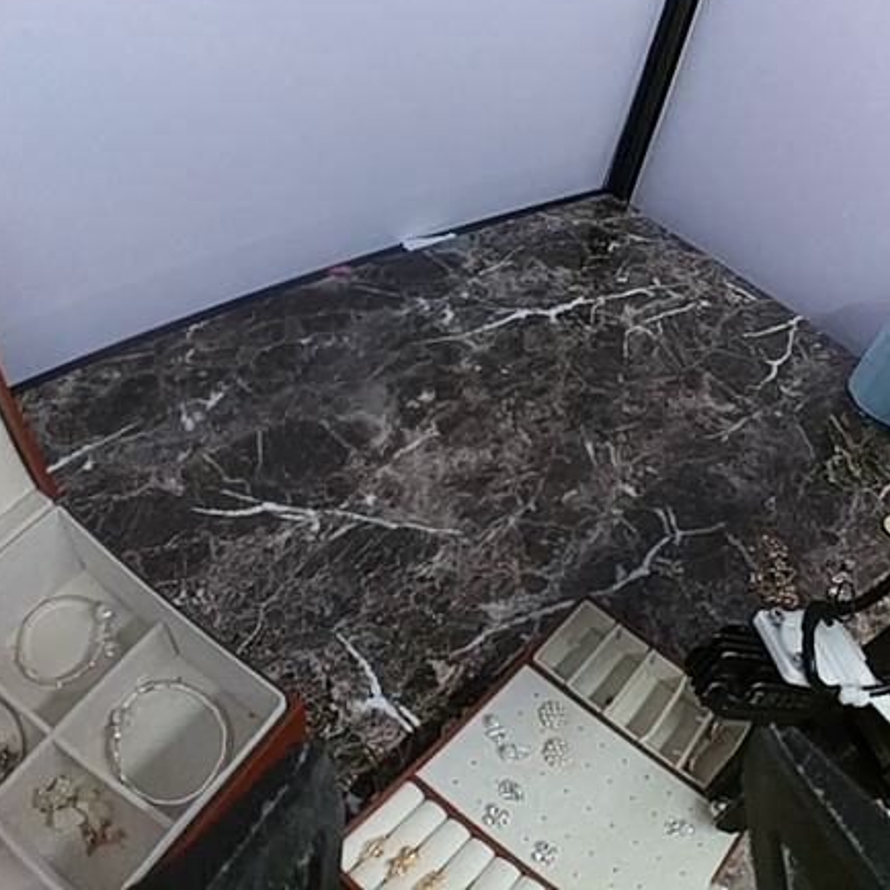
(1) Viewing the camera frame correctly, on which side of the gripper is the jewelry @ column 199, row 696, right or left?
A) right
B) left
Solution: B) left
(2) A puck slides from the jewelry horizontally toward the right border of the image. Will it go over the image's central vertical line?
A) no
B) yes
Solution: B) yes
